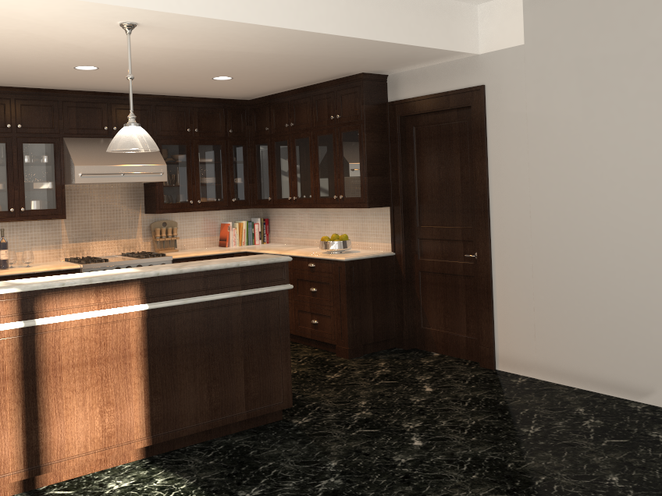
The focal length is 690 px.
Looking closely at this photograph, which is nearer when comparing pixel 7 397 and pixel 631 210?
pixel 7 397

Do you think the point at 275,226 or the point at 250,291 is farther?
the point at 275,226

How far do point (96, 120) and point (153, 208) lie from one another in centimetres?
109

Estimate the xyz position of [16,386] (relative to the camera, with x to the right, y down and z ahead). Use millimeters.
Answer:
(-1617, 709, 3567)

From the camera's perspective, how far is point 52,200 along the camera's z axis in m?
6.52

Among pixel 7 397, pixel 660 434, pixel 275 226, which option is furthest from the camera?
pixel 275 226

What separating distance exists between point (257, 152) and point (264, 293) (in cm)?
360

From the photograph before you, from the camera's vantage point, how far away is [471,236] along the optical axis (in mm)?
5946

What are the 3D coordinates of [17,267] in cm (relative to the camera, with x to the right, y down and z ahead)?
(-295, 18, 644)

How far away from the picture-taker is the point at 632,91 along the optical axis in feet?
15.2

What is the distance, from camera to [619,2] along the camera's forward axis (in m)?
4.63

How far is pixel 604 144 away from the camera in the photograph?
4.83m

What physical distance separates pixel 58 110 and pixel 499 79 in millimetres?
4106

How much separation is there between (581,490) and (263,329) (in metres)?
2.04

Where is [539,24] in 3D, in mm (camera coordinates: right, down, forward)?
(1573, -1689, 5130)

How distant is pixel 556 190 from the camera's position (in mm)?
5166

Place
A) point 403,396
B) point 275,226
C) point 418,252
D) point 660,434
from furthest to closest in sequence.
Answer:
1. point 275,226
2. point 418,252
3. point 403,396
4. point 660,434

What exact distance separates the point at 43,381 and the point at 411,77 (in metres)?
4.09

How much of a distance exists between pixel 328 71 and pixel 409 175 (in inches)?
48.7

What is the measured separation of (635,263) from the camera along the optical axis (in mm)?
4750

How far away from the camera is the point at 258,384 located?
14.7ft

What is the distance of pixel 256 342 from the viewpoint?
4.47 m

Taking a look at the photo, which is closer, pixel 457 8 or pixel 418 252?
pixel 457 8
